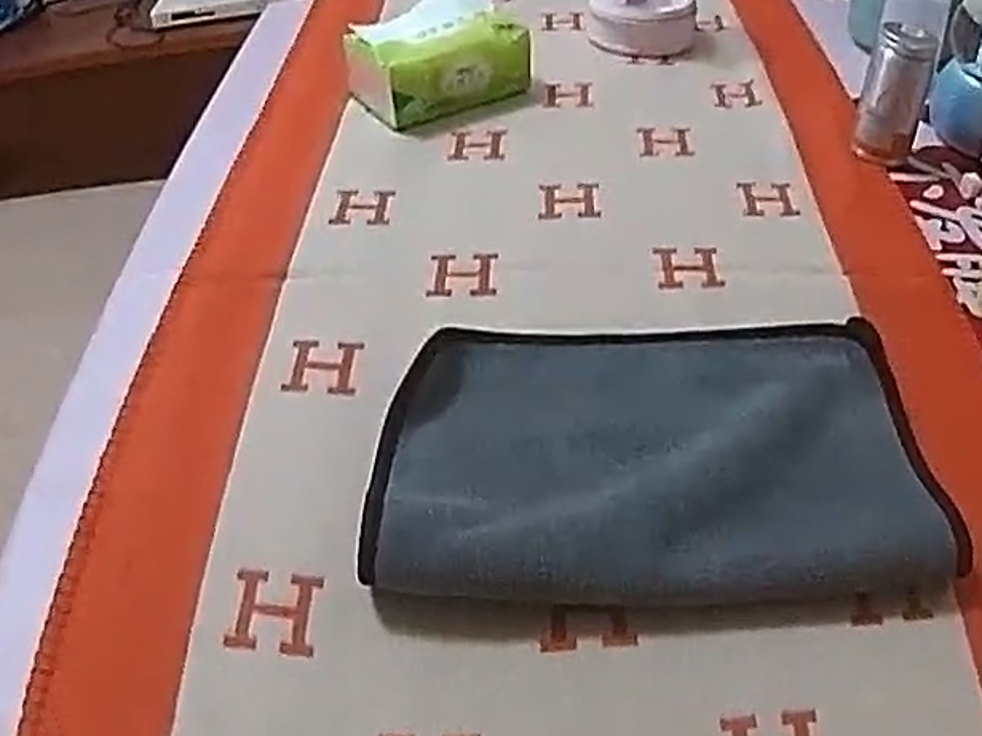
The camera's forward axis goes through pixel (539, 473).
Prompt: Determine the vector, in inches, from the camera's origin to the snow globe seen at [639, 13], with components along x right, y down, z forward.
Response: (3.6, -17.5, 33.3)

